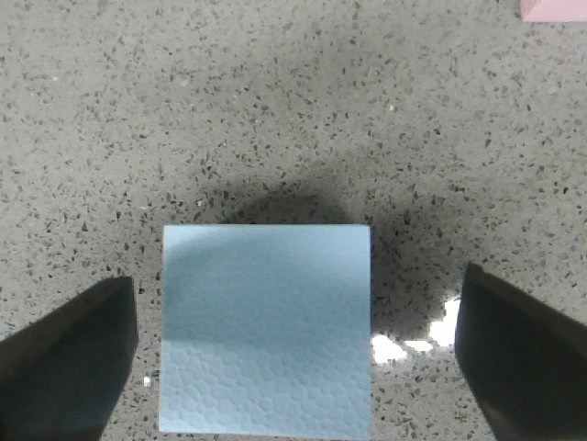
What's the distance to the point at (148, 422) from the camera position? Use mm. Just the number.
189

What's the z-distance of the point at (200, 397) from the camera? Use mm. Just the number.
127

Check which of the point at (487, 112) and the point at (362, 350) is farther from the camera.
point at (487, 112)

